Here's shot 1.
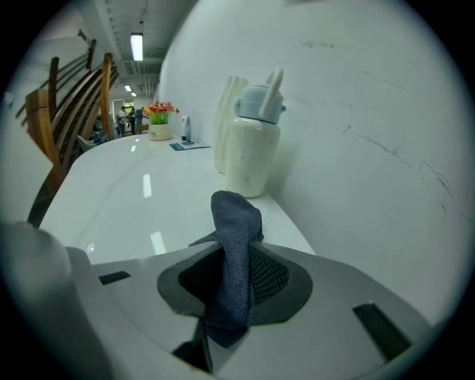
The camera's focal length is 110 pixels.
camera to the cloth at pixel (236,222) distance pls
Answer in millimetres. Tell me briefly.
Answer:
The depth is 112 mm.
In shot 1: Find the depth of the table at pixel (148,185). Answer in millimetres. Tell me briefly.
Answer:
Roughly 195 mm.
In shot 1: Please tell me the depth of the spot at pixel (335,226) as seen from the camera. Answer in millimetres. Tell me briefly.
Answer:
Around 166 mm.
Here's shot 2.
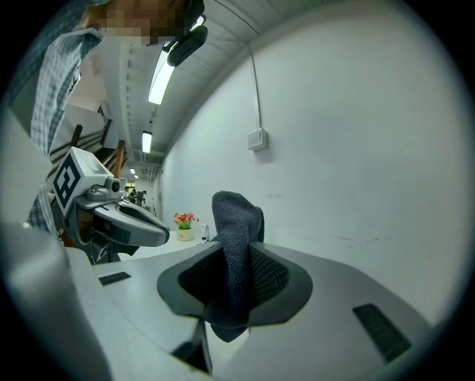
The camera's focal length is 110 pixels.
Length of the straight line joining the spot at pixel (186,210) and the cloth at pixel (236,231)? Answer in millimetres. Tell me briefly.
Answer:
1353 mm or so.
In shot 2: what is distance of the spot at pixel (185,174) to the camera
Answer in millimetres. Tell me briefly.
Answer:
Looks like 1402 mm.
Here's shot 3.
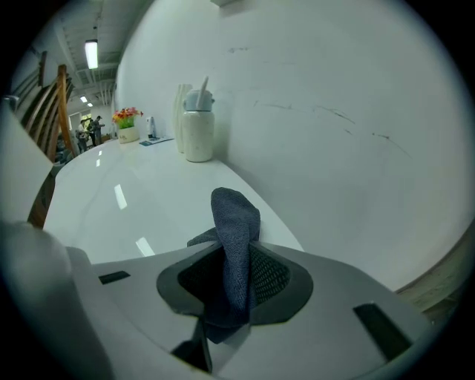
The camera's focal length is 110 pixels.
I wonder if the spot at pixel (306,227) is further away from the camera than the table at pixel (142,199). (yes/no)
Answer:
Yes.
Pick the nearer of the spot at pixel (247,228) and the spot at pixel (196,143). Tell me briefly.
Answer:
The spot at pixel (247,228).
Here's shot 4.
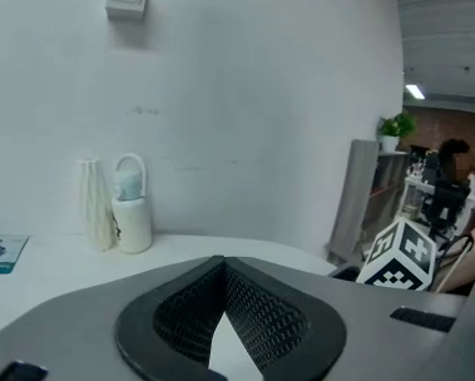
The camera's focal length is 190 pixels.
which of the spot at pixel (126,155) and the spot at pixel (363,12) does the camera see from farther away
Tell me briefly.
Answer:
My answer is the spot at pixel (363,12).
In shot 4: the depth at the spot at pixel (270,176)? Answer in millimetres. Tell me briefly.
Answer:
Maybe 675 mm.
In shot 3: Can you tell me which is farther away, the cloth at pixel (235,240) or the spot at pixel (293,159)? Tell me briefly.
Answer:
The spot at pixel (293,159), I'd say.
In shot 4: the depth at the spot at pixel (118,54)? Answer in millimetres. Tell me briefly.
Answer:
It's roughly 317 mm from the lens.
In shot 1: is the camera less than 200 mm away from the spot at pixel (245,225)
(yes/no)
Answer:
Yes.
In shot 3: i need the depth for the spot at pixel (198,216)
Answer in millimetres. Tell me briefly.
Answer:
That's 160 mm.
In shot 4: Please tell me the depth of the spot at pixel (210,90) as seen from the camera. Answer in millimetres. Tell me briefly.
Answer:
461 mm, roughly.
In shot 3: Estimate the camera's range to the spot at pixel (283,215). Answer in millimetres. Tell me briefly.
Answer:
Around 322 mm.
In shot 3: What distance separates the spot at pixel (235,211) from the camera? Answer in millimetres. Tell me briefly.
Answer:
Roughly 128 mm.
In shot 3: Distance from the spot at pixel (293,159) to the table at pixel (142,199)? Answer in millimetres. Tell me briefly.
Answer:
That's roughly 325 mm.
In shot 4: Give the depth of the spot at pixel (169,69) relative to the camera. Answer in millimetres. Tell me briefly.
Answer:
That's 390 mm.
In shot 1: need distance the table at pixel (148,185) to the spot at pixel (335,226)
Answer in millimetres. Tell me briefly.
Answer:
Around 376 mm, point to point.
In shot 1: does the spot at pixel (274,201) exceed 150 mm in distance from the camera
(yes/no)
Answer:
Yes.
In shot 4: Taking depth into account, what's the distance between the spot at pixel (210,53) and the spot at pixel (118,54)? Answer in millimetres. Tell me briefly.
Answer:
237 mm
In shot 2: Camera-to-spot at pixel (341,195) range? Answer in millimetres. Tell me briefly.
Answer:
About 279 mm from the camera.
